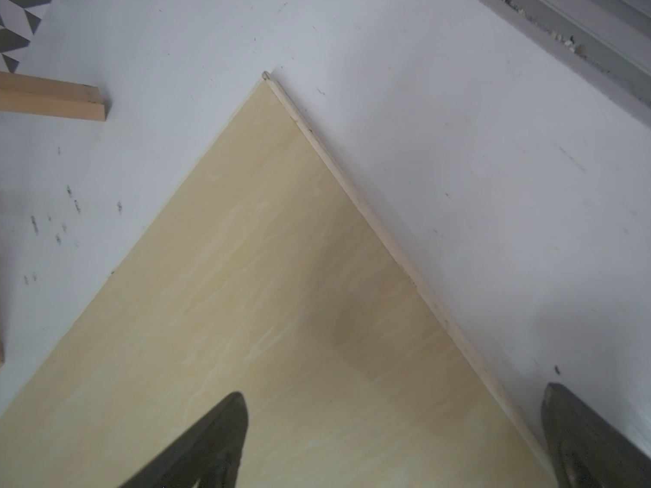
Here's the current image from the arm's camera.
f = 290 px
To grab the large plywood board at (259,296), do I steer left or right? left
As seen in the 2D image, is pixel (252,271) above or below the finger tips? above
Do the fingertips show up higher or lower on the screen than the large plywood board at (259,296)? lower
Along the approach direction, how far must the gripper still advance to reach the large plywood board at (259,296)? 1.8in
